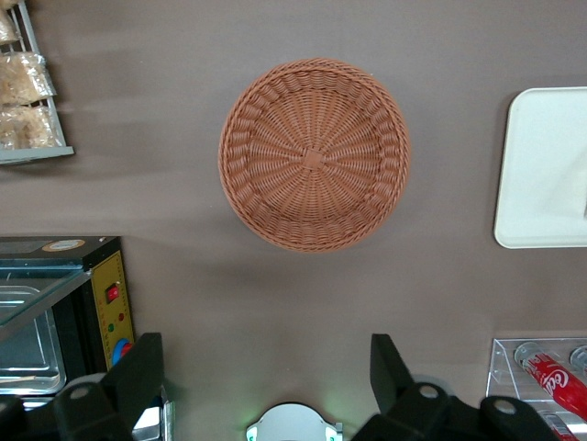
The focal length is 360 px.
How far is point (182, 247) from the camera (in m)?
0.644
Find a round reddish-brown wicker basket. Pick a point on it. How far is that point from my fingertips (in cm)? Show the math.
Where the fingertips would meet: at (269, 339), depth ≈ 16.3 cm
Round reddish-brown wicker basket: at (315, 158), depth ≈ 58.5 cm
Ahead = object depth - fingertip depth = 58.5 - 16.3 = 42.2 cm
Right of the fingertips ≈ 4.3 cm
Down from the fingertips ≈ -16.2 cm
Total distance = √(ahead² + right² + down²) = √(42.2² + 4.3² + (-16.2)²) = 45.4 cm
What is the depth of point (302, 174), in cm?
59.2
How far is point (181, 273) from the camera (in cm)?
65.7
